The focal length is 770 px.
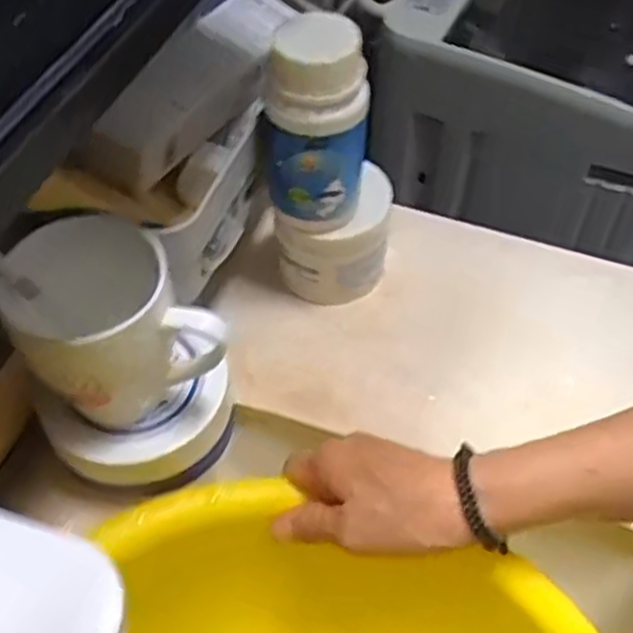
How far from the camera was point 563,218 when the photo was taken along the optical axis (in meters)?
1.27

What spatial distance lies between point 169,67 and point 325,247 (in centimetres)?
16.3

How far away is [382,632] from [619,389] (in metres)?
0.24

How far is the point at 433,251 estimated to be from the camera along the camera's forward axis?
58.8cm

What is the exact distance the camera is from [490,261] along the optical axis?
57.7 centimetres

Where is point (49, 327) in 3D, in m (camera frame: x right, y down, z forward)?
(-0.138, 0.006, 0.396)

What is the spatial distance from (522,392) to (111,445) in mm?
277

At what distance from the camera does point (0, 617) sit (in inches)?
7.45

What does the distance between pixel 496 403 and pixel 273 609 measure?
206 millimetres

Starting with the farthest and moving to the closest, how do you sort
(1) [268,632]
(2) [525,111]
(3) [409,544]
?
1. (2) [525,111]
2. (1) [268,632]
3. (3) [409,544]

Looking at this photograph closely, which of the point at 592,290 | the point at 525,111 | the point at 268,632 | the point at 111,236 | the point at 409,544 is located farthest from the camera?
the point at 525,111

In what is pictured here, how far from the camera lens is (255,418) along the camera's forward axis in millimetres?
527

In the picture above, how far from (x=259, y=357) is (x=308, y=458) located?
0.15 metres

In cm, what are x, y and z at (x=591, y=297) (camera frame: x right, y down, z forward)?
(20.3, -1.4, 56.8)

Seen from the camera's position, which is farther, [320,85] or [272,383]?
[272,383]

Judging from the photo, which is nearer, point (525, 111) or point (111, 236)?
point (111, 236)

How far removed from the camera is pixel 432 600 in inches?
16.91

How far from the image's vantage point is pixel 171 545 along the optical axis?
0.41 meters

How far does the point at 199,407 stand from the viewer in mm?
450

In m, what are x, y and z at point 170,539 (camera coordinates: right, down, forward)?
(-0.079, 0.121, 0.412)

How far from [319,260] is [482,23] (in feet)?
1.58

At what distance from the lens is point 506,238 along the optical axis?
0.61 meters

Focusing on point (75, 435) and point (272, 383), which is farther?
point (272, 383)
